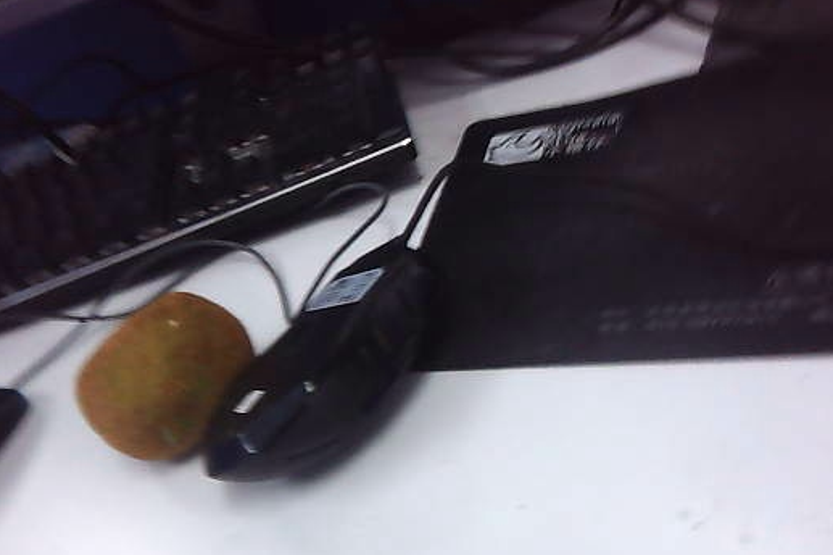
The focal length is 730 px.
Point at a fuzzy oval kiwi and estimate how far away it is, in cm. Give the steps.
Pixel: (161, 373)
Opposite edges: (113, 448), (206, 299)
Span in the image = √((206 − 113)² + (448 − 299)²) = 176 px
Real span ≈ 7.0 cm
Distance = focal length × real span / span in the image = 730 × 7.0 / 176 = 29.0 cm
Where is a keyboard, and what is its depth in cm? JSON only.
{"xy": [129, 168], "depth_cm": 45.1}
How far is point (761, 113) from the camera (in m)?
0.369
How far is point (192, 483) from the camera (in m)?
0.300
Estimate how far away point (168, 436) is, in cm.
29.2
